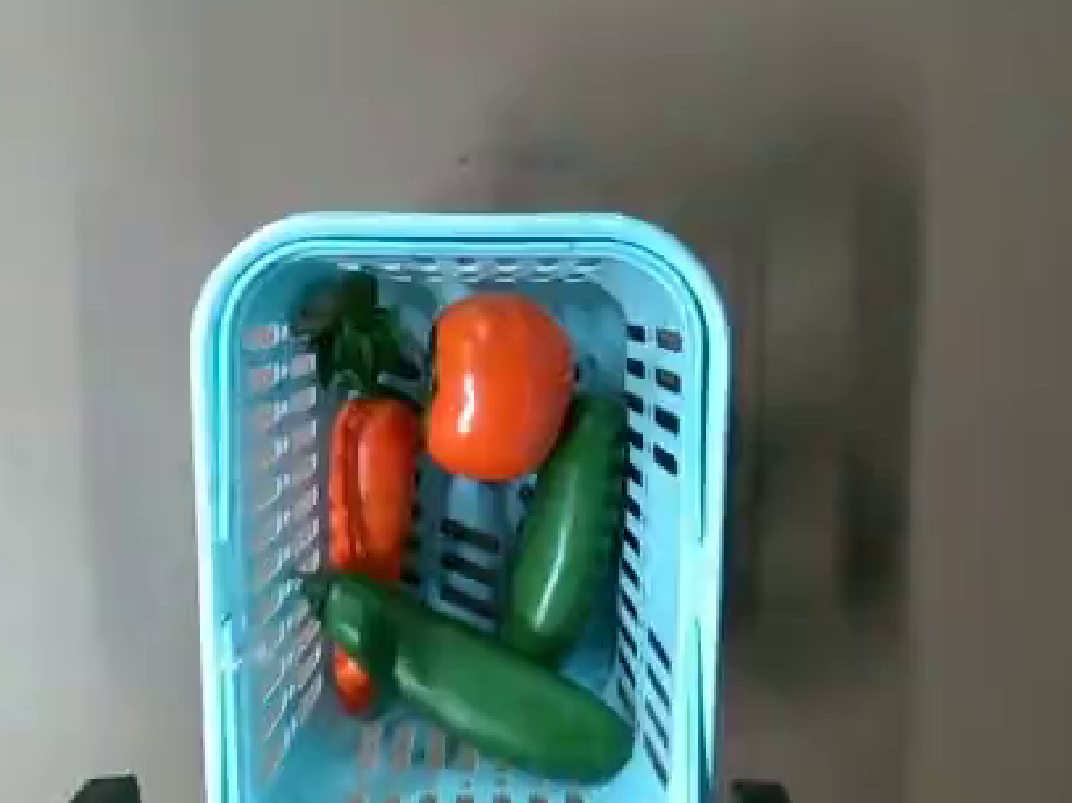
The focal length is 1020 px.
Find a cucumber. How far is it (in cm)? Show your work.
Location: (509, 706)
Edges: (307, 593), (617, 768)
Size in the image = √((617 − 307)² + (768 − 593)²) = 356 px
Real size ≈ 16.6 cm
Depth = focal length × real size ÷ size in the image = 1020 × 16.6 ÷ 356 = 47.6 cm
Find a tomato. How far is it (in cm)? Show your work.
Location: (504, 351)
Edges: (491, 481), (510, 292)
Size in the image = √((510 − 491)² + (481 − 292)²) = 190 px
Real size ≈ 8.7 cm
Depth = focal length × real size ÷ size in the image = 1020 × 8.7 ÷ 190 = 46.7 cm
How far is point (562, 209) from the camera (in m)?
0.515
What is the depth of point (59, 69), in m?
0.502
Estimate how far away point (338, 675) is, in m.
0.507
